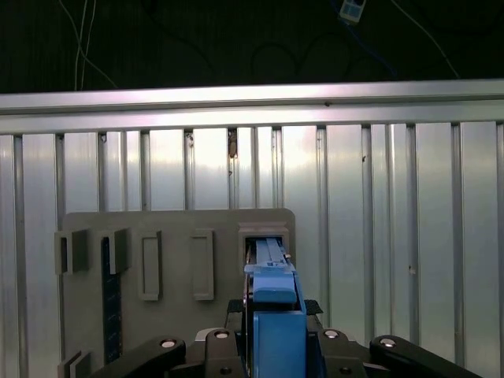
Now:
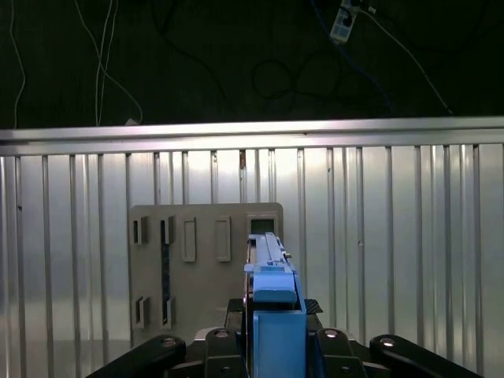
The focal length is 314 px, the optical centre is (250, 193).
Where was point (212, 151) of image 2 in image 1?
[186, 130]
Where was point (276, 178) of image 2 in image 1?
[284, 172]
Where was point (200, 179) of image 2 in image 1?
[168, 175]
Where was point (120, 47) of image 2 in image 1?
[101, 30]
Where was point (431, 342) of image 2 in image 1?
out of view
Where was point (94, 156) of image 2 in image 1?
[9, 138]
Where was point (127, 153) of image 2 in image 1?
[57, 133]
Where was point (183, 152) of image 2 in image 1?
[143, 132]
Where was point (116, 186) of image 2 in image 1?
[41, 184]
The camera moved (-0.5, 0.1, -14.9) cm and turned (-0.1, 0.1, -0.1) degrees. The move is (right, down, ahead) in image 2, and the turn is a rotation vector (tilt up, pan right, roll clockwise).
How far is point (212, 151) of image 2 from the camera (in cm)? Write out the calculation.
In image 1: (186, 130)
Lens distortion: small
Without the rotation = (186, 130) rotated by (0.1, -0.1, 0.1) degrees = (186, 129)
Shift in x = 186 − 212 = -26 px
Pixels from centre = 186 − 250 = -64 px
Depth = (focal length × move right − pixels from centre × move ahead) ÷ shift = (314 × (-0.5) − (-64) × (-14.9)) ÷ (-26) = (-157 − 953.6) ÷ (-26) = -1110.6 ÷ (-26) = 42.7 cm
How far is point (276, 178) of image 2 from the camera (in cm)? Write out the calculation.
In image 1: (284, 172)
Lens distortion: small
Without the rotation = (284, 172) rotated by (0.1, -0.1, 0.1) degrees = (283, 172)
Shift in x = 283 − 276 = 7 px, too small to triangulate
Depth ≈ 42.9 cm
